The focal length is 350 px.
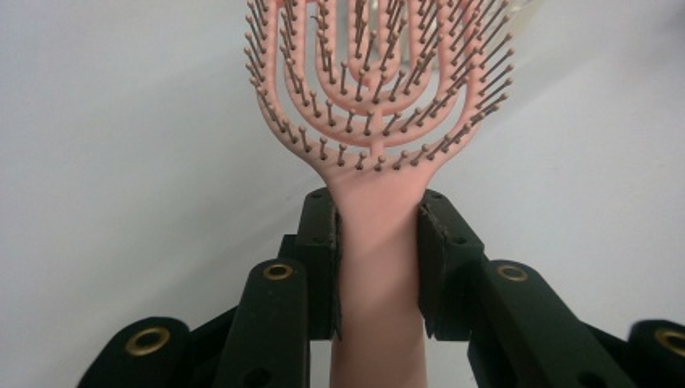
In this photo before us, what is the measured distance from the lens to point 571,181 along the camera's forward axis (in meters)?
0.215

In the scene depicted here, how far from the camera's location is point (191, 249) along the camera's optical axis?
0.585 ft

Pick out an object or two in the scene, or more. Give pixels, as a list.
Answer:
- hairbrush [380, 122]

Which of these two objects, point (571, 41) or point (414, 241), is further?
point (571, 41)

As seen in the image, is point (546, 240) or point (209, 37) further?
point (209, 37)

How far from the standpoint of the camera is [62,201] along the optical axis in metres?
0.183

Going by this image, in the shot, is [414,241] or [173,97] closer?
[414,241]

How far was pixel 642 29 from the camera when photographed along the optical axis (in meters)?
0.285

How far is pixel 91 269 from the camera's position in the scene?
0.170m

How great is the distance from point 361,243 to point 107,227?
155 millimetres

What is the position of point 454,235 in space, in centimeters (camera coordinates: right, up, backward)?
(2.5, -0.9, -7.8)

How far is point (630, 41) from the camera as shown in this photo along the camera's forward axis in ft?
0.913

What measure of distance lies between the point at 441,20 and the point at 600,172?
193 mm

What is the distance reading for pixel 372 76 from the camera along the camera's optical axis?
0.085 meters

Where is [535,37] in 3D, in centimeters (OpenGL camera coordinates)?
(15.0, 12.2, -27.1)

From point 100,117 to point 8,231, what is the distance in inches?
3.00

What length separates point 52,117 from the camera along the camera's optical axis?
205mm

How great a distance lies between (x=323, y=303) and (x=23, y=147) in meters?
0.215
